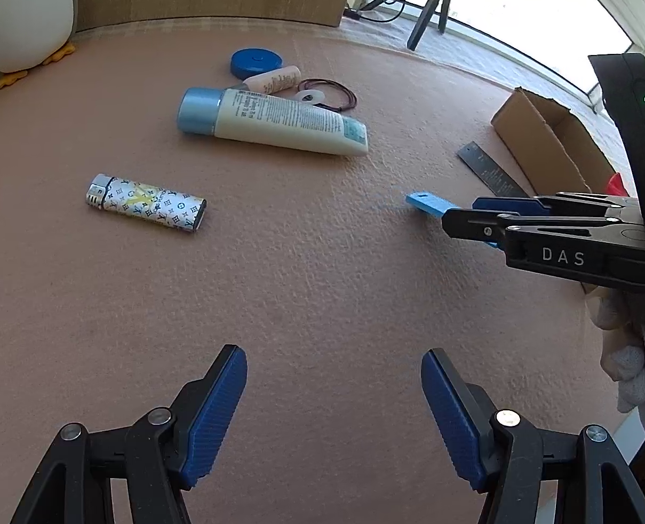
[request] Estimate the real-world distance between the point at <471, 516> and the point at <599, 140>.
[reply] 34.8 in
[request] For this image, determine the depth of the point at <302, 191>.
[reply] 8.7 in
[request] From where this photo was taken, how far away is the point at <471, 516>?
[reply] 5.7 in
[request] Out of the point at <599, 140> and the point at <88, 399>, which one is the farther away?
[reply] The point at <599, 140>
